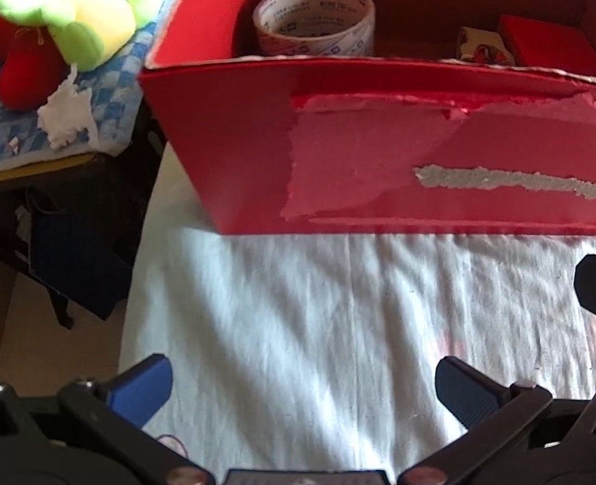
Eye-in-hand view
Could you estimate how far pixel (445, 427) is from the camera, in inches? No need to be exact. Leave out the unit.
7
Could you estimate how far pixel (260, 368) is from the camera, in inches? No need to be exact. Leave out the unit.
8
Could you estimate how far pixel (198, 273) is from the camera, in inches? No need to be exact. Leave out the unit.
9
